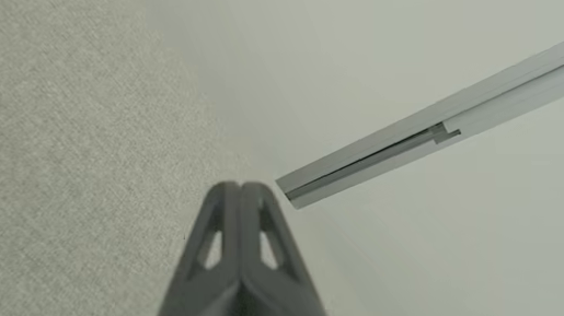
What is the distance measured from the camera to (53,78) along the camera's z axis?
0.831 ft

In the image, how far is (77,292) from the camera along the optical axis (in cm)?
20.8

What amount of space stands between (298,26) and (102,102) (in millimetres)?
437

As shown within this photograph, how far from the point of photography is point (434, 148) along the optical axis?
2.416 ft

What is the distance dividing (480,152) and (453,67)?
0.425ft

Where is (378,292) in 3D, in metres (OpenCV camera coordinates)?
(0.152, 0.215, 0.860)

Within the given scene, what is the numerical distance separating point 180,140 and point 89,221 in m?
0.109

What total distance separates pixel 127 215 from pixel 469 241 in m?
0.651

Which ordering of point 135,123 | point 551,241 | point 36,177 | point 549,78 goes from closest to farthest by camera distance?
point 36,177 < point 135,123 < point 549,78 < point 551,241

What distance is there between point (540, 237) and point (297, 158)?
0.363 metres

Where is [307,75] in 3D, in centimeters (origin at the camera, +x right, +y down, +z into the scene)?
(3.2, -10.6, 70.5)

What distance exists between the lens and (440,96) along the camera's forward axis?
2.289 feet

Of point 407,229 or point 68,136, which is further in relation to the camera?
point 407,229

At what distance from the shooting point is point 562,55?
0.660 meters

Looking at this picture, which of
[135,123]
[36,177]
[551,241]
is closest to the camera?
[36,177]

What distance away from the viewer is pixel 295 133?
74.6cm

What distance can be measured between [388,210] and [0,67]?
0.638 m

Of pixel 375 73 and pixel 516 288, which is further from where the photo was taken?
pixel 516 288

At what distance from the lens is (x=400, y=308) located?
870 mm

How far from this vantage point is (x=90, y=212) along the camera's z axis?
0.233m

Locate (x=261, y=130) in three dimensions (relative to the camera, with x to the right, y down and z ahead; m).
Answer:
(-0.030, -0.037, 0.748)

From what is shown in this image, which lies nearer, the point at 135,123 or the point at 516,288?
the point at 135,123

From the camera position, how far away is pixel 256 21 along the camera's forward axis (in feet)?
2.232
